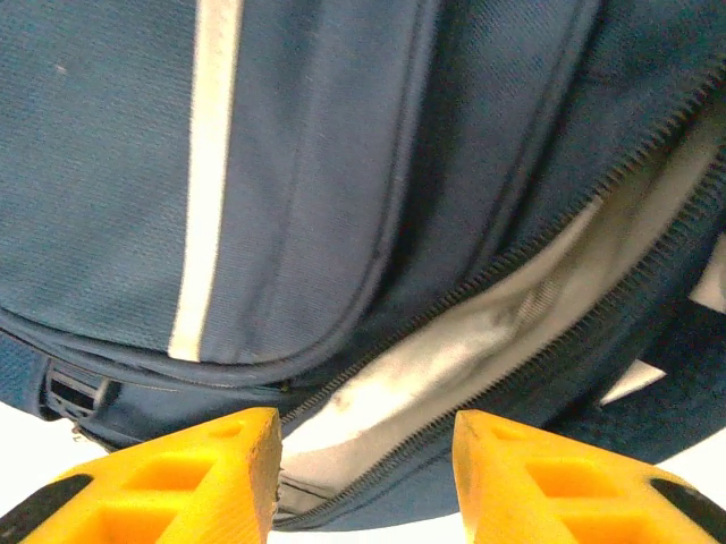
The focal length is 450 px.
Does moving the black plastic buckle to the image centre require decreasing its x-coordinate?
no
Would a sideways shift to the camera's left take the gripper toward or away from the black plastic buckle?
toward
